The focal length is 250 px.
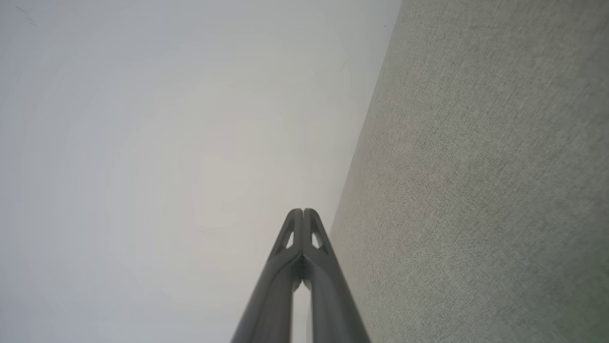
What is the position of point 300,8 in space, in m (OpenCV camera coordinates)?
(-0.008, -0.293, 0.442)

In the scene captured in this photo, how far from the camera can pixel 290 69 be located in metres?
0.477

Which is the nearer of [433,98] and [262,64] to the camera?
[433,98]

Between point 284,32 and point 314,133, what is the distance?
7.92 inches

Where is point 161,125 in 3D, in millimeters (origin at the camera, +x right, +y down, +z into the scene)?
(-281, -90, 479)

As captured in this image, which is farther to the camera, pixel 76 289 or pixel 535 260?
pixel 76 289

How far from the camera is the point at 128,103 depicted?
0.455 metres

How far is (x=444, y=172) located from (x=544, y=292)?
90 mm

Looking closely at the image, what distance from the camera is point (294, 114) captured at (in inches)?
20.05

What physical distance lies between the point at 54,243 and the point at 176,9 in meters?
0.589

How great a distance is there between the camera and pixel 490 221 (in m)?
0.142

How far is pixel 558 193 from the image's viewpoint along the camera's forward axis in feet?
0.358

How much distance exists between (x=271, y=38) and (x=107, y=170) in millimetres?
426

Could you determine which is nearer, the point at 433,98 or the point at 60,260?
the point at 433,98

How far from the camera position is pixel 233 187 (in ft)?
1.827

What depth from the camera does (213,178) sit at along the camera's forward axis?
54.1cm

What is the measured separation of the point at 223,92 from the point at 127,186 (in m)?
0.293

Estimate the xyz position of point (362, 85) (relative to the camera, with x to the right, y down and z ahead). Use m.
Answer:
(0.118, -0.173, 0.503)

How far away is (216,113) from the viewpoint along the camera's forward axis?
49.0cm

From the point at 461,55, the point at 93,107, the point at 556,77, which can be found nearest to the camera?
the point at 556,77

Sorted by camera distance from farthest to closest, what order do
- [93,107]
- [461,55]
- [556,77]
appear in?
[93,107] → [461,55] → [556,77]

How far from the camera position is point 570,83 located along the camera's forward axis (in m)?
0.107
